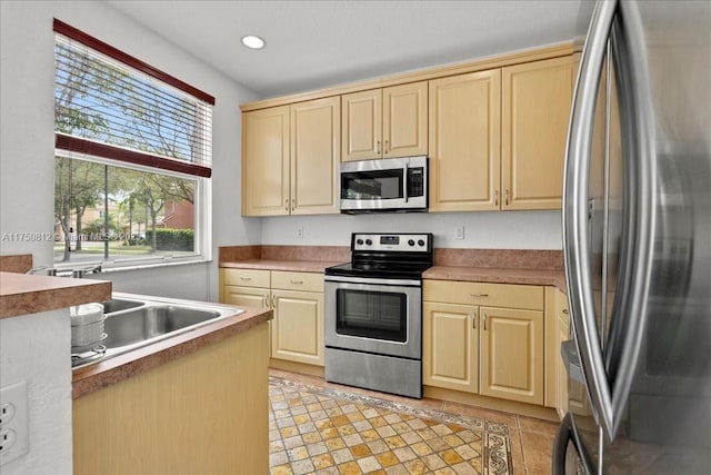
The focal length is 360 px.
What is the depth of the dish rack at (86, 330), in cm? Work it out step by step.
Endpoints: (85, 303), (90, 361)
True size ≈ 13.8 cm
Apparent size = √((90 - 85)² + (361 - 303)²) = 58 px
Depth = focal length × true size / apparent size = 360 × 13.8 / 58 = 85.7 cm
